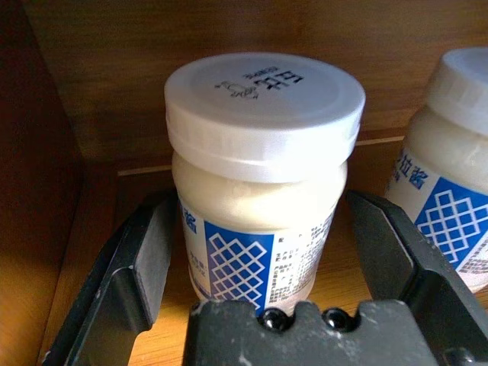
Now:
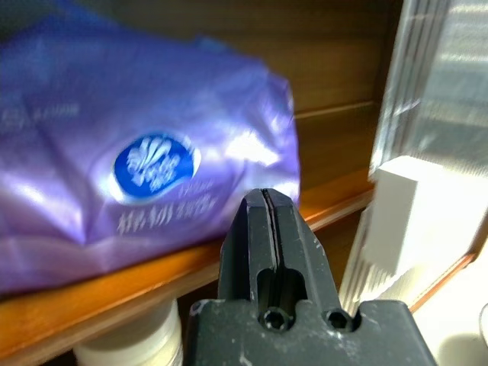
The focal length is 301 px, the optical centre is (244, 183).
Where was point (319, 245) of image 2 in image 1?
on the gripper
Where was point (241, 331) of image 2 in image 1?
on the gripper
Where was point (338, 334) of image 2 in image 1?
on the gripper
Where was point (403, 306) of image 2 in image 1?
on the gripper
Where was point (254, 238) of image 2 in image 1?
on the gripper
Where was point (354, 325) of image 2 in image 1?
on the gripper
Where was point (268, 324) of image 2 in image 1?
on the gripper
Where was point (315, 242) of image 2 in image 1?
on the gripper
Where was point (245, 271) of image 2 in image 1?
on the gripper
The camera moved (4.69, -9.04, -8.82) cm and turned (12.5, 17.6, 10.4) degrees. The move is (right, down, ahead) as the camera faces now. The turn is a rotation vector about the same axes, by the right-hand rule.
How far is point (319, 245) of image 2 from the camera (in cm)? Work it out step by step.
Match in image 1: it moves with the camera, so can't triangulate
Estimated depth: about 7.8 cm
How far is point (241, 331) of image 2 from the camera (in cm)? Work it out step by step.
Match in image 1: it moves with the camera, so can't triangulate
Estimated depth: about 5.5 cm
